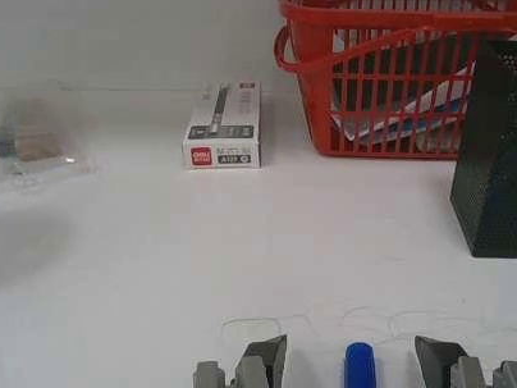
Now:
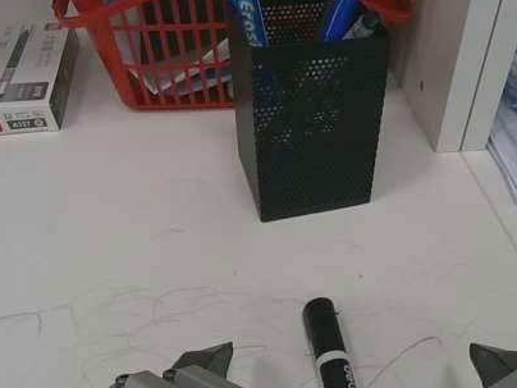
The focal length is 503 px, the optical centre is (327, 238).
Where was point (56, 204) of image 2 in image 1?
[271, 227]
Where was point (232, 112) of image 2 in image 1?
[419, 162]
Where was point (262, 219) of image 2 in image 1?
[476, 256]
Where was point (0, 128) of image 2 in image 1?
[210, 162]
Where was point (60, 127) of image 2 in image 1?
[261, 165]
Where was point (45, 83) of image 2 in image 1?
[251, 126]
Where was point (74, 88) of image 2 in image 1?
[266, 136]
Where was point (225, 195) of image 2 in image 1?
[432, 231]
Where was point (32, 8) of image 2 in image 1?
[224, 72]
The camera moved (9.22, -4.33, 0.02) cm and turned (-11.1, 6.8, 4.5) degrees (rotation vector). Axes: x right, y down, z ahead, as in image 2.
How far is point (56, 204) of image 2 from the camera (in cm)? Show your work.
Same point in image 1: (271, 227)
Lens distortion: small
Without the rotation = (271, 227) rotated by (11.1, -6.8, -4.5) degrees = (203, 134)
Shift in x = 203 - 56 = 147 px
Pixels from centre = 203 - 327 = -124 px
Depth = (focal length × move right - pixels from centre × move ahead) / shift = (503 × 9.22 - (-124) × 0.02) / 147 = (4637.66 - (-2.48)) / 147 = 4640.14 / 147 = 31.6 cm
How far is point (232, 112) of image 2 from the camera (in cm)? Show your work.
Same point in image 1: (419, 162)
Lens distortion: small
Without the rotation = (419, 162) rotated by (11.1, -6.8, -4.5) degrees = (351, 55)
Shift in x = 351 - 232 = 119 px
Pixels from centre = 351 - 327 = 24 px
Depth = (focal length × move right - pixels from centre × move ahead) / shift = (503 × 9.22 - 24 × 0.02) / 119 = (4637.66 - 0.48) / 119 = 4637.18 / 119 = 39.0 cm
